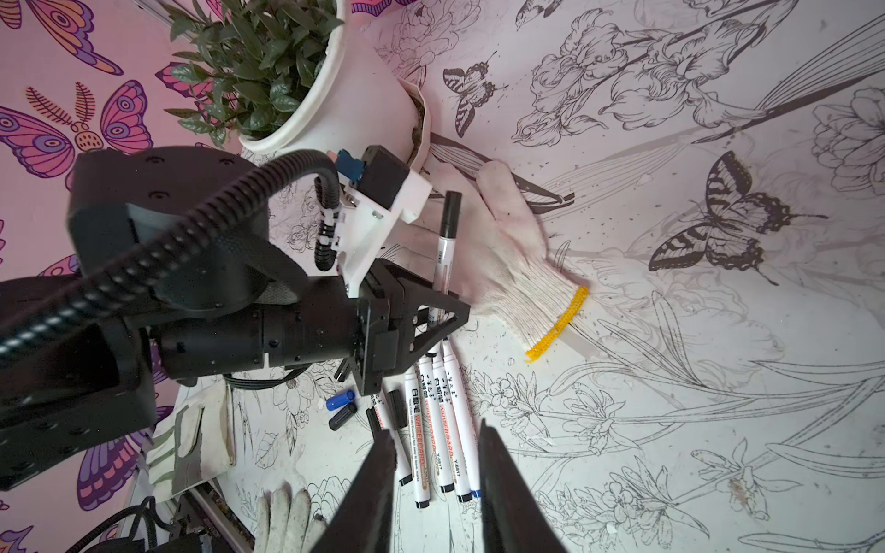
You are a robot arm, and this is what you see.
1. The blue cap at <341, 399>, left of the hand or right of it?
left
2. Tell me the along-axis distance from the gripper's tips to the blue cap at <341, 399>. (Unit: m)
0.191
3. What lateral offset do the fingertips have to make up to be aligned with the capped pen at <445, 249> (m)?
0.007 to the right
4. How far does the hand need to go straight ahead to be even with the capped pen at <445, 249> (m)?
0.166
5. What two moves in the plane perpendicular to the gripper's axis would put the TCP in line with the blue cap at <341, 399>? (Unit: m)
0.108 to the left / 0.190 down
